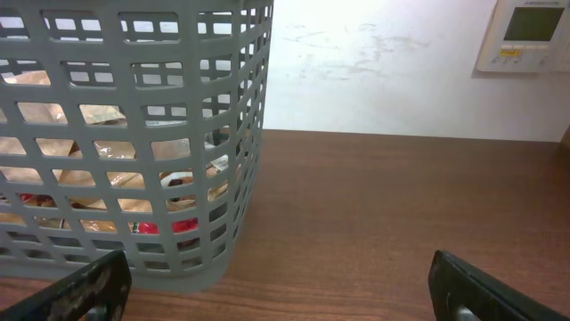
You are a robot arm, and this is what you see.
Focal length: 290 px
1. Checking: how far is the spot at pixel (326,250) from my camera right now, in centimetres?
33.0 cm from the camera.
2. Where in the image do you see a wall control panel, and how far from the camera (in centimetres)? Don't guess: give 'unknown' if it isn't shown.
(530,36), 49.9 cm
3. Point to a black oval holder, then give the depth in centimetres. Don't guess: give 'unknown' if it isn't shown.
unknown
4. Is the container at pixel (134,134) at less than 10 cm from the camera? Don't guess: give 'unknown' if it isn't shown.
No
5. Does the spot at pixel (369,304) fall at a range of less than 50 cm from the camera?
Yes
